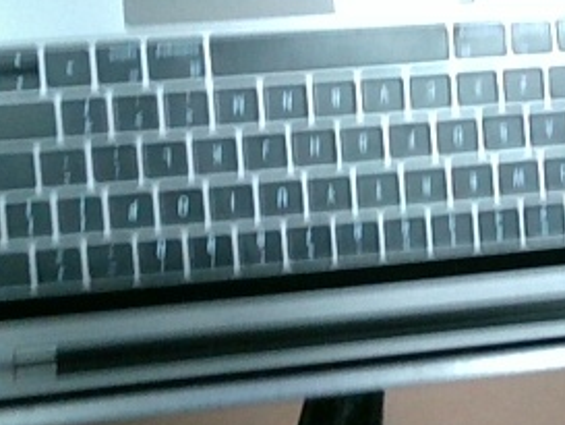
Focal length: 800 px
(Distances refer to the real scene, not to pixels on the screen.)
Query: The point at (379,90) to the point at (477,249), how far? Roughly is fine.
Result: 3 inches
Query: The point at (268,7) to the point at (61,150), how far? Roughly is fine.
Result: 4 inches
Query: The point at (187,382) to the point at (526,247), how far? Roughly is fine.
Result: 6 inches
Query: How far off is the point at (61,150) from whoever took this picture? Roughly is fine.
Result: 12 inches
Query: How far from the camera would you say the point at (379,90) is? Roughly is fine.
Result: 12 inches
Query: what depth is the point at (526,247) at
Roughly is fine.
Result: 12 inches
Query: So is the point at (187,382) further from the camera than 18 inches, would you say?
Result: No
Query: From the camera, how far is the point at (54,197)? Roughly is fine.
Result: 12 inches
